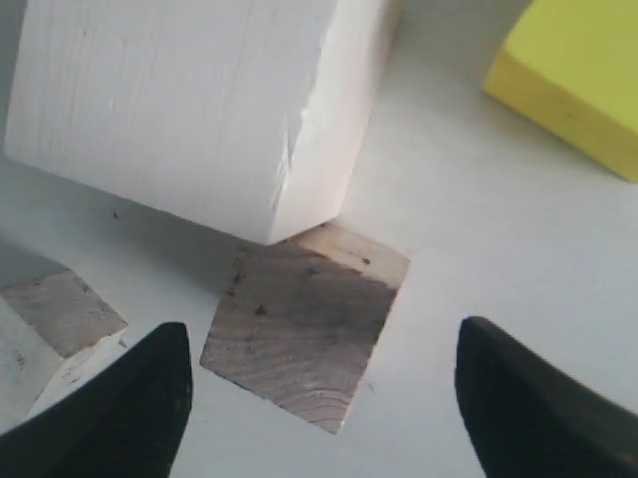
- Depth reading at the spot at pixel (572,424), in cm?
- 7.3 centimetres
- Is the spot at pixel (569,74) in excess of 7 centimetres from the lens?
- yes
- From the camera, how far is the spot at pixel (48,360), in cm?
- 18.3 centimetres
- Can you measure the spot at pixel (100,266) to the spot at pixel (321,55), in cm?
- 16.0 centimetres
- Depth estimate for the spot at pixel (100,266), please. In cm, please.
- 21.9 centimetres
